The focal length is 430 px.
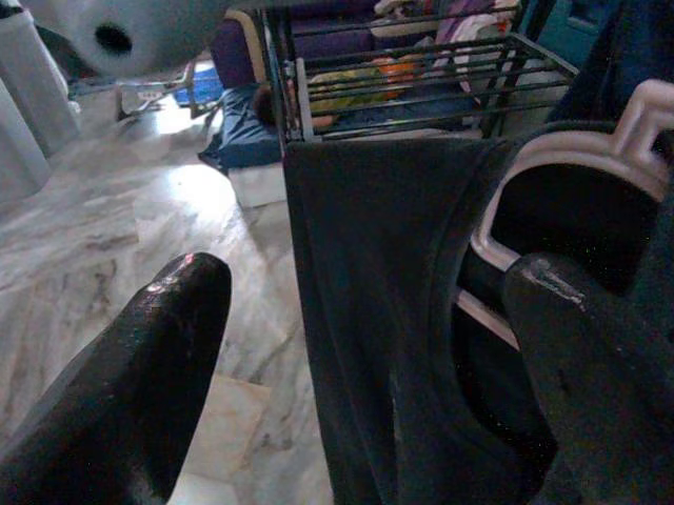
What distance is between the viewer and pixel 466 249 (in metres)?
0.157

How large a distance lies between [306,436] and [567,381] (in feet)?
2.681

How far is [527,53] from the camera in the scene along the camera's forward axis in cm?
82.3

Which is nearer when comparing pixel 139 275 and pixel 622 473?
pixel 622 473

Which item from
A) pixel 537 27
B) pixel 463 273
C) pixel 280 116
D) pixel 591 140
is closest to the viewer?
pixel 591 140

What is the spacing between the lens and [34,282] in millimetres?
1174

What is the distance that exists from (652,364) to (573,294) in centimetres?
1.8

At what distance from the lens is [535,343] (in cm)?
8.6

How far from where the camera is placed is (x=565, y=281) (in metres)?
0.085

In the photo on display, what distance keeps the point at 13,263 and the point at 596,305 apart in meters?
1.534

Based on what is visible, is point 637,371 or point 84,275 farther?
point 84,275

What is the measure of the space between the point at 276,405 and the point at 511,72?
0.835 meters

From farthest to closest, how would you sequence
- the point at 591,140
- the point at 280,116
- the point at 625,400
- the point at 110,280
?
the point at 110,280 > the point at 280,116 > the point at 591,140 > the point at 625,400

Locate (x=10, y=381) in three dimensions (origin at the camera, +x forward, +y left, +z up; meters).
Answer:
(0.943, 0.734, -0.289)

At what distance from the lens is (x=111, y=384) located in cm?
5.8

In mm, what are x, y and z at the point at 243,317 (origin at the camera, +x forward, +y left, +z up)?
(1035, 236, -160)

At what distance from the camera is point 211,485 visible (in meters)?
0.759

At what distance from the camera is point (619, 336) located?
67 millimetres

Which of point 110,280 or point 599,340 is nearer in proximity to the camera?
point 599,340

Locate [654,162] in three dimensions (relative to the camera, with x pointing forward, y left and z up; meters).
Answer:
(0.123, -0.090, 0.026)

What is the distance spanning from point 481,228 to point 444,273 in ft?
0.075

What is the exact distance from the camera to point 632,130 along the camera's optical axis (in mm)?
123
